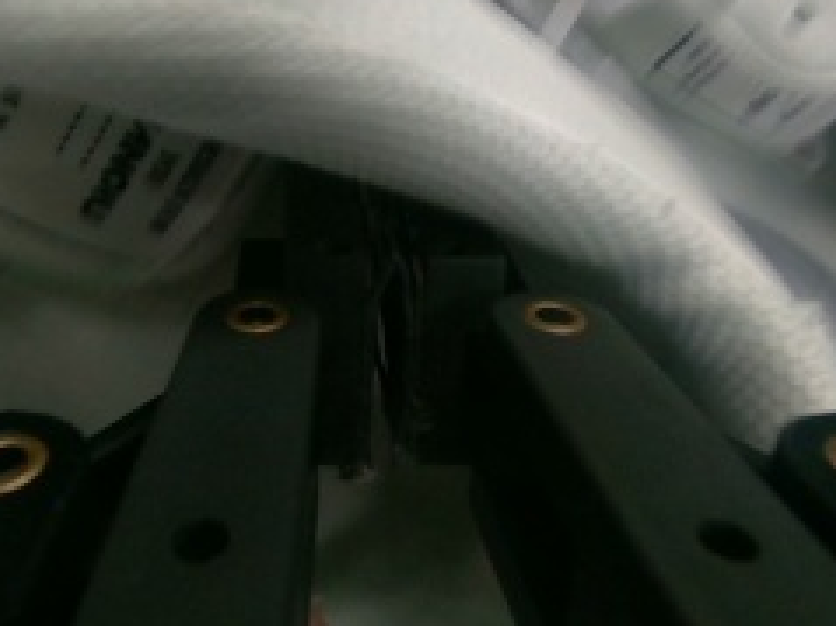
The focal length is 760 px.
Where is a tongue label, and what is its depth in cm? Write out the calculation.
Position in the image: (781, 117)
Edge pixels: (661, 54), (817, 132)
Span in the image = sqrt((817 - 661)^2 + (132 - 54)^2) = 174 px
Actual span ≈ 4.0 cm
Distance from the camera = focal length * actual span / span in the image = 760 * 4.0 / 174 = 17.5 cm
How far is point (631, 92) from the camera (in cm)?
19.0
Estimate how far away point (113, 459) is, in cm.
6.6
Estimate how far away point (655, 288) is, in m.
0.087
